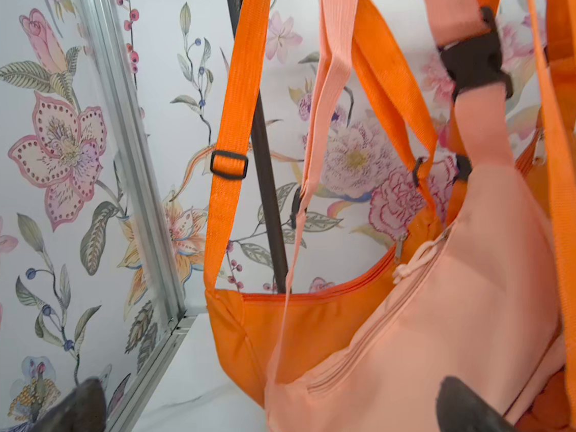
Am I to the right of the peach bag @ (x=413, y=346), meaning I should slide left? no
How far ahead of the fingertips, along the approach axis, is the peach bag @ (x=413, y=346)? Approx. 0.143 metres.
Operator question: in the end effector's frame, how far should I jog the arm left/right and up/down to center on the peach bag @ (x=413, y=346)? Right 0.117 metres / down 0.140 metres.
